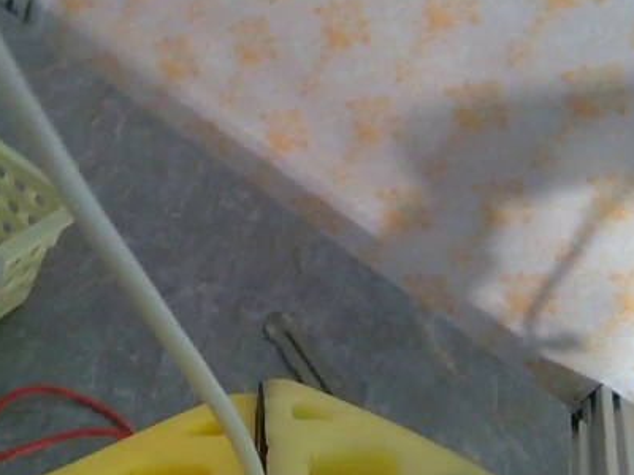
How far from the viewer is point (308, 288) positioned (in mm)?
514

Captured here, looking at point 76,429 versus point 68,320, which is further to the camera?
point 68,320

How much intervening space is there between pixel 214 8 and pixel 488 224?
338 millimetres

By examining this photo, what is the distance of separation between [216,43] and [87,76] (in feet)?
0.436

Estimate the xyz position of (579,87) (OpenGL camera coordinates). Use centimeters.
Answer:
(21.5, 12.4, -52.4)

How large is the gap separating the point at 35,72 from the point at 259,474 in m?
0.578

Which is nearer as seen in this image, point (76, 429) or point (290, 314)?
point (76, 429)

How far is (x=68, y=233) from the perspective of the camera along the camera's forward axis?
1.398 ft

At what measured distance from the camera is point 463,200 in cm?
59.8

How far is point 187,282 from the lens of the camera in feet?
1.480

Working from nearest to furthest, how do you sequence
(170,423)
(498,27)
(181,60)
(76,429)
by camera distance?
(170,423), (76,429), (498,27), (181,60)

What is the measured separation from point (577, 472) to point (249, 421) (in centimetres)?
52.0

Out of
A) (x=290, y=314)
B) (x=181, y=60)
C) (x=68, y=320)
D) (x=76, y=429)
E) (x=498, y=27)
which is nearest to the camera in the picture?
(x=76, y=429)

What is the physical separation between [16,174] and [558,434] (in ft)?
1.501

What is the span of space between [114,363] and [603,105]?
42.8 cm

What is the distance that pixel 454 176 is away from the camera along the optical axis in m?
0.591

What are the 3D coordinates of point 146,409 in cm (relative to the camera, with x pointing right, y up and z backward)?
(-9.8, -9.8, -35.9)

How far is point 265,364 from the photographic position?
0.429 m

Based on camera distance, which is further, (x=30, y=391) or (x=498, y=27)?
(x=498, y=27)

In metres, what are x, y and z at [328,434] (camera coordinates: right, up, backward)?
(0.001, -0.023, -0.076)

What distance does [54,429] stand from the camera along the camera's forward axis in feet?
1.057

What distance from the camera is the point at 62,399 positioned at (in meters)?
0.336

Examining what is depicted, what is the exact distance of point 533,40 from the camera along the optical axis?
52.0 cm
